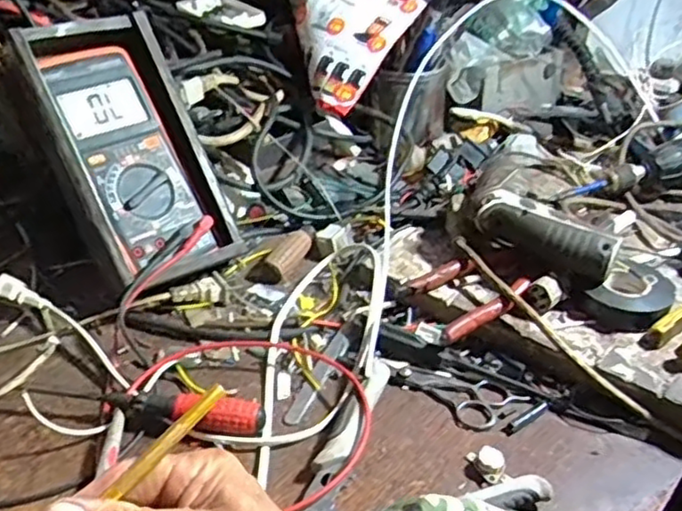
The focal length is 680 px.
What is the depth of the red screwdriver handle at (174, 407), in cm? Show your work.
Edge pixels: (103, 399), (261, 406)
Actual size ≈ 10.3 cm
Apparent size = sqrt((261 - 103)^2 + (406 - 399)^2) = 158 px
Distance = focal length * actual size / apparent size = 680 * 10.3 / 158 = 44.3 cm
